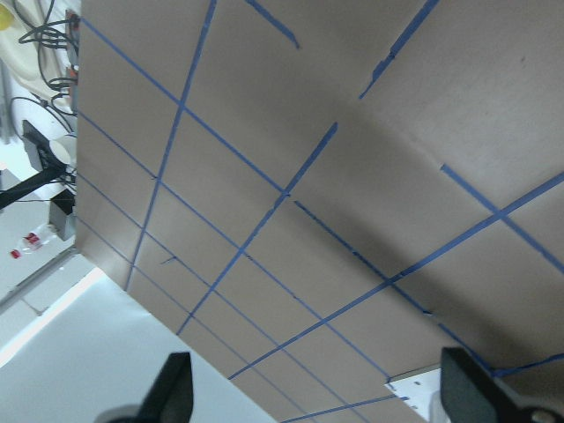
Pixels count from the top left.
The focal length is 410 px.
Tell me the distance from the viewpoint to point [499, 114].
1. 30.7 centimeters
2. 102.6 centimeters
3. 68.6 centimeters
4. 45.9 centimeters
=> 4
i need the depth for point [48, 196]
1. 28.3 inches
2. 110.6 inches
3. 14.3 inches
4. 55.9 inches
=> 4
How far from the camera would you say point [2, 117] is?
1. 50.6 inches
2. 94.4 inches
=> 1
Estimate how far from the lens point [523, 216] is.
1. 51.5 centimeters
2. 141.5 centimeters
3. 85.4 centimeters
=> 1
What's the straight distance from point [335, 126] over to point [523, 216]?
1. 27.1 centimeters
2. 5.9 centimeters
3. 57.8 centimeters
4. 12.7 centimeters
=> 1
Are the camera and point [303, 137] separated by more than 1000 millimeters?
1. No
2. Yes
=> 1
